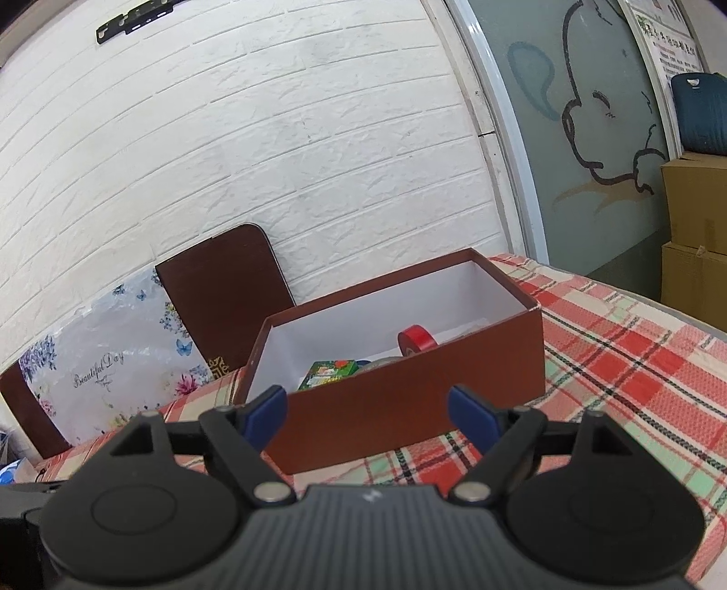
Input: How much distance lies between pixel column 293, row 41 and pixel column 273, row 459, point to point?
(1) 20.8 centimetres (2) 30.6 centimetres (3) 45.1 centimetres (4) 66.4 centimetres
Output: 4
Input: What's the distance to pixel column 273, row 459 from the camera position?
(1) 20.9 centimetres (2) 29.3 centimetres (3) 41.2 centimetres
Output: 2
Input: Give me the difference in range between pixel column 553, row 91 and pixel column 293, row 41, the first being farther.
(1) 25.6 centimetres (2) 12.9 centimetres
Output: 2
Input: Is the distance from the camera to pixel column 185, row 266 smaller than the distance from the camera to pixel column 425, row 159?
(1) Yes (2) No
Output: 1
